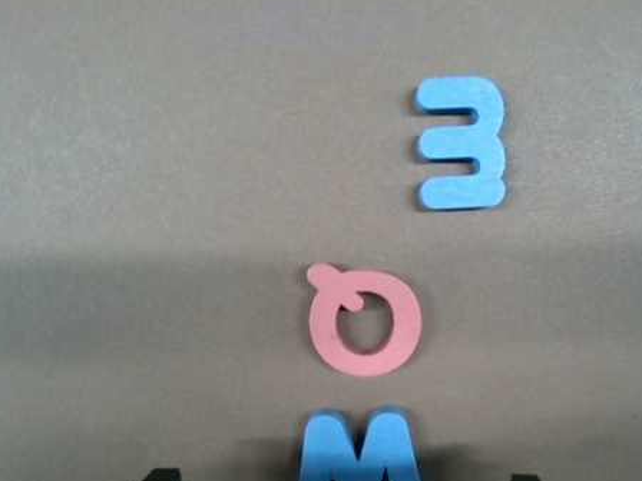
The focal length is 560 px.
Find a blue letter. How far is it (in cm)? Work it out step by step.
Pixel: (330, 460)
Opposite edges: (302, 462), (415, 459)
Apparent size = sqrt((415 - 302)^2 + (462 - 459)^2) = 113 px
True size ≈ 3.4 cm
Depth = focal length * true size / apparent size = 560 * 3.4 / 113 = 16.8 cm
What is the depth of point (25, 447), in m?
0.17
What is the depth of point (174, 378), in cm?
16.9
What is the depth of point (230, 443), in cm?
17.2
